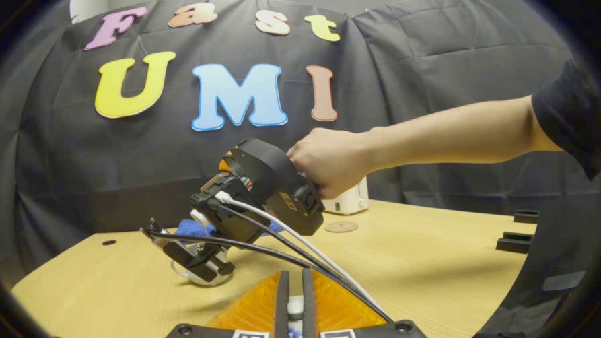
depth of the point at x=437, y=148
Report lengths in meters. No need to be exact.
0.21 m
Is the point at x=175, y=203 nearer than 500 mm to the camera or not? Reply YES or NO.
NO
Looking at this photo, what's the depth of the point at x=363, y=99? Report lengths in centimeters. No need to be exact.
106 cm
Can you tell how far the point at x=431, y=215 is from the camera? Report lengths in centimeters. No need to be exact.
61 cm
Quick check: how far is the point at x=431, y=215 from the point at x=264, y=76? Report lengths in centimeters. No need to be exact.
92 cm
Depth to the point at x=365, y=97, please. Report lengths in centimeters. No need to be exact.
106 cm
